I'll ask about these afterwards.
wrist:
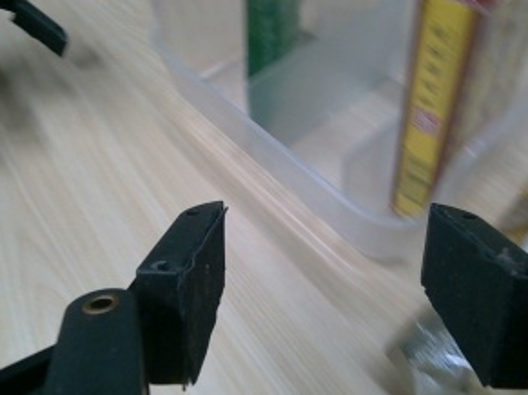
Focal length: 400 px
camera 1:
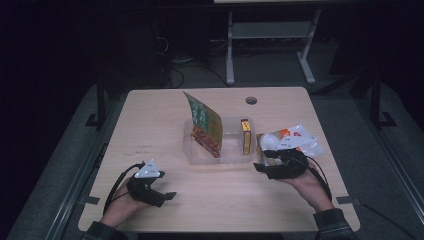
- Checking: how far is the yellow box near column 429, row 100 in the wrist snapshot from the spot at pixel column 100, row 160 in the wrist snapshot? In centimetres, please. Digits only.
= 21.5
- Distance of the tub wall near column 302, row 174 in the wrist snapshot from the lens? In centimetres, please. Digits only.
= 19.3
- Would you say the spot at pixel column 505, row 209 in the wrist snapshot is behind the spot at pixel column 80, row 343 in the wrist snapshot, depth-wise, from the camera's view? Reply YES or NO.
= YES.
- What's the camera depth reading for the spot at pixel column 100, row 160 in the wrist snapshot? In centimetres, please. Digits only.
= 27.5
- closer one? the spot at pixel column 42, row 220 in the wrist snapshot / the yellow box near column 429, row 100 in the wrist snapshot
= yellow box near column 429, row 100 in the wrist snapshot
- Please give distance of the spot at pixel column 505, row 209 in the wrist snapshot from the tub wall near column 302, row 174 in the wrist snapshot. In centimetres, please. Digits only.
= 12.0
